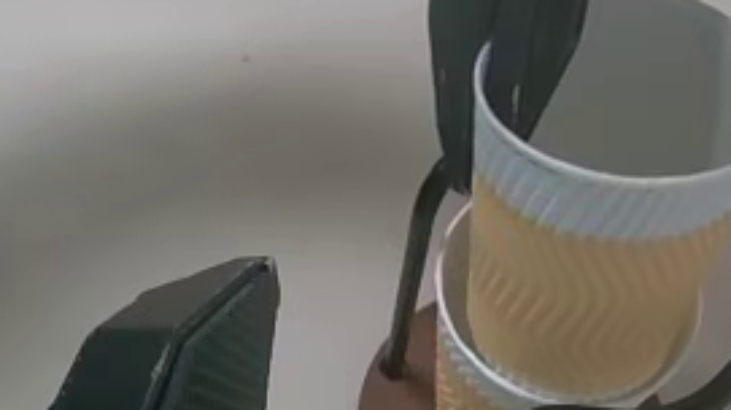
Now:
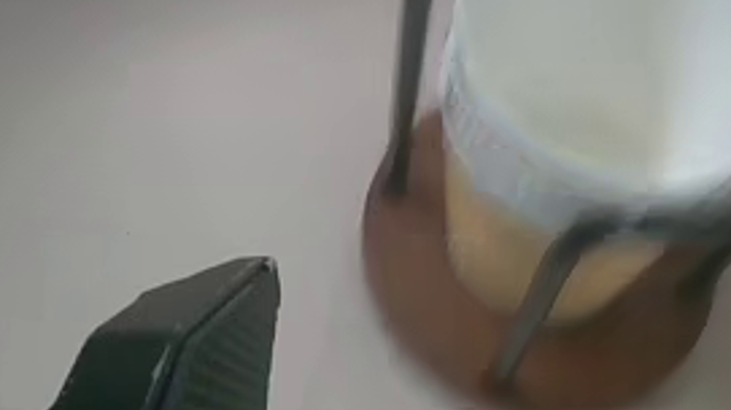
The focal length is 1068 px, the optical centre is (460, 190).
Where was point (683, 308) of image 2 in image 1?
out of view
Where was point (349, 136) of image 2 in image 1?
[360, 314]
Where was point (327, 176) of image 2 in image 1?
[337, 348]
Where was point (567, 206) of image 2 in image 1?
out of view
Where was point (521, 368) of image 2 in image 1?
out of view
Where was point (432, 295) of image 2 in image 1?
out of view
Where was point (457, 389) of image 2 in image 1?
out of view
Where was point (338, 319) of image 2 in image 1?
out of view
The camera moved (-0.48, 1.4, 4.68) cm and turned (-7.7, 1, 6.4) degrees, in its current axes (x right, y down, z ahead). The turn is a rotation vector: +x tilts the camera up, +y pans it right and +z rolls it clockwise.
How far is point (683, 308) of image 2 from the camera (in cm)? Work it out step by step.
Match in image 1: out of view, so can't triangulate
Estimated depth: about 30.5 cm
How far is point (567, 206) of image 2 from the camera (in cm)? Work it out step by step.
Match in image 1: out of view, so can't triangulate
Estimated depth: about 21.5 cm
